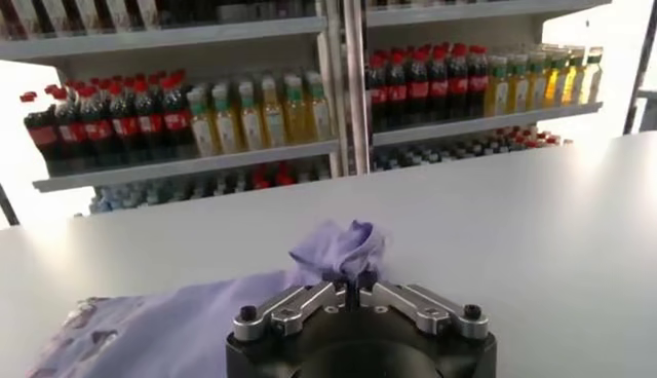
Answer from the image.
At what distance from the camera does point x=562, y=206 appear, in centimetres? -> 41.2
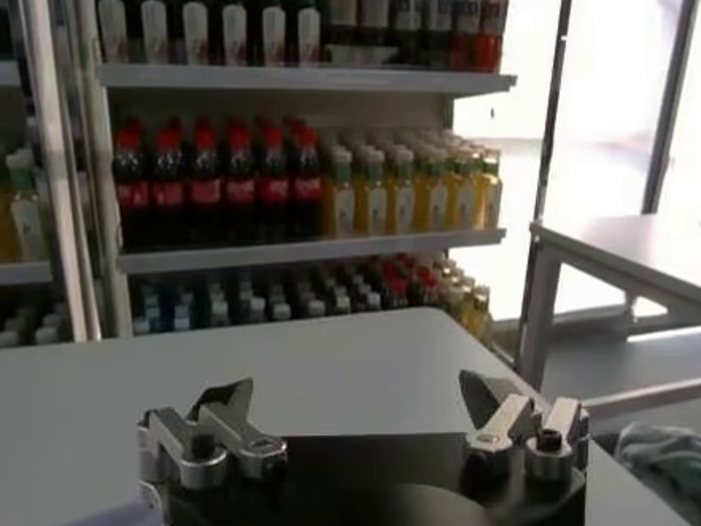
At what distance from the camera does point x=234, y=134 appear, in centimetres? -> 108.9
